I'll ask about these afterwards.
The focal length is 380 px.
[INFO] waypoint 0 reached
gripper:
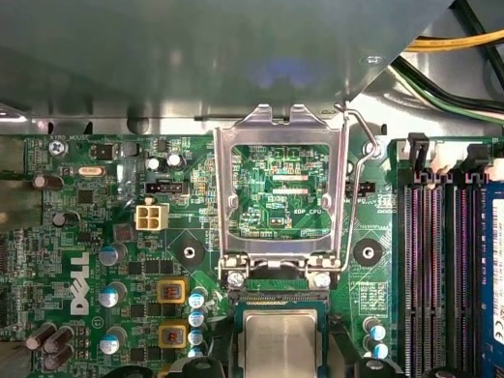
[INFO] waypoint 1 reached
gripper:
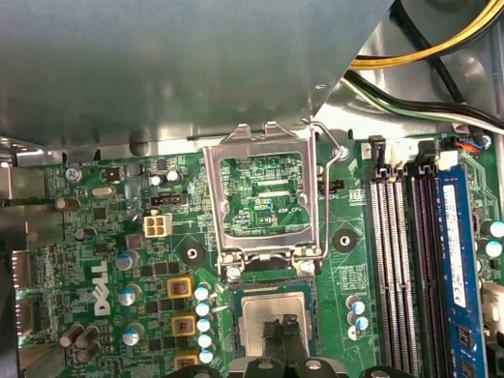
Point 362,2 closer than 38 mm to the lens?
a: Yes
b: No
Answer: b: No
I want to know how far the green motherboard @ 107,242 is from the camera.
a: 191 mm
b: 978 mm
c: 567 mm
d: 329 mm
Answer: a: 191 mm
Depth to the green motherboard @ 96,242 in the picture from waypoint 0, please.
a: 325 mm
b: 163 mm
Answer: b: 163 mm
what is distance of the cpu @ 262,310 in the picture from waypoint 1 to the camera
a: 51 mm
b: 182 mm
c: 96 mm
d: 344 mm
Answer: b: 182 mm
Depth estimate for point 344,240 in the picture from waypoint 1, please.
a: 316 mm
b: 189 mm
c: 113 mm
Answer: b: 189 mm
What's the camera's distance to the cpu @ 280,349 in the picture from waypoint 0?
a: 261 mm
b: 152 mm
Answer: b: 152 mm
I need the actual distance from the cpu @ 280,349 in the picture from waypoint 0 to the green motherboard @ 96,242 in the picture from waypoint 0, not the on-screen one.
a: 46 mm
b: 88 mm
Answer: b: 88 mm
